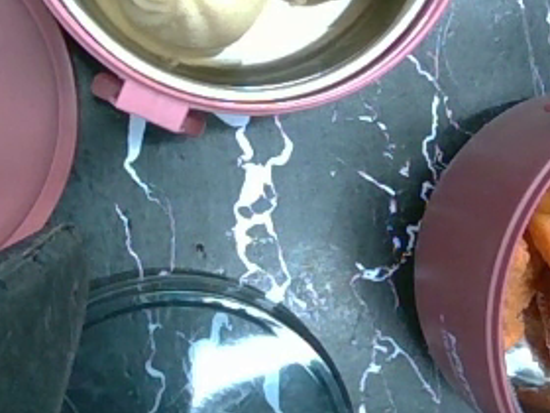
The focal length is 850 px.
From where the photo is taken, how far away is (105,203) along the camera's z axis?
32.1 cm

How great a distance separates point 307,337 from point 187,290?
51 millimetres

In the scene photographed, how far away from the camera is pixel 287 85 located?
0.883 ft

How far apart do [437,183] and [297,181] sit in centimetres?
5.4

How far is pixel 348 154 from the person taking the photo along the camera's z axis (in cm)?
33.3

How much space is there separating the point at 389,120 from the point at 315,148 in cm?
3.2

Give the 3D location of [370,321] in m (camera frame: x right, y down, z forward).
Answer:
(0.039, 0.046, 0.344)

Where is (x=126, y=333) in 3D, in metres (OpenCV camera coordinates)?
(-0.054, 0.047, 0.327)

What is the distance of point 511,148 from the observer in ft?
0.883

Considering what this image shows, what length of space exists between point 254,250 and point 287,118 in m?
0.052

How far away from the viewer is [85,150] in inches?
12.47

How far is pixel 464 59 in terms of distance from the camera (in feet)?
1.100

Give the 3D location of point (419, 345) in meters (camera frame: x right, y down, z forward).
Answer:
(0.060, 0.056, 0.349)

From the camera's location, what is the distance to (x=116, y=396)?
33.0cm

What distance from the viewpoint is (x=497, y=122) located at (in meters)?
0.297

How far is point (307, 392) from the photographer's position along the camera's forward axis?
1.120 ft

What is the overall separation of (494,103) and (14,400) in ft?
0.850

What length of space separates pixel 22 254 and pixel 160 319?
201 mm
